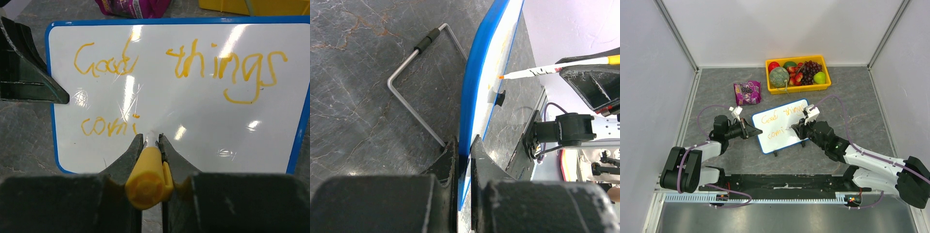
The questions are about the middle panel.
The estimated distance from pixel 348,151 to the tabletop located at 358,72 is 69 millimeters.
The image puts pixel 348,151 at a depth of 155 millimeters.
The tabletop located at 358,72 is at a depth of 169 millimeters.
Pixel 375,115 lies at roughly 178 millimeters from the camera.
